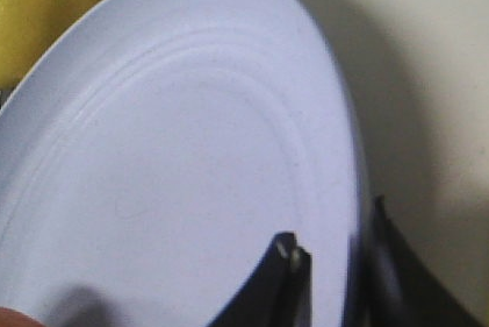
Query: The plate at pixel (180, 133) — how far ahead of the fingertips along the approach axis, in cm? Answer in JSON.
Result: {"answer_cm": 9.7}
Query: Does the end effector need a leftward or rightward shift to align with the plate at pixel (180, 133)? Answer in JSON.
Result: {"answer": "left"}
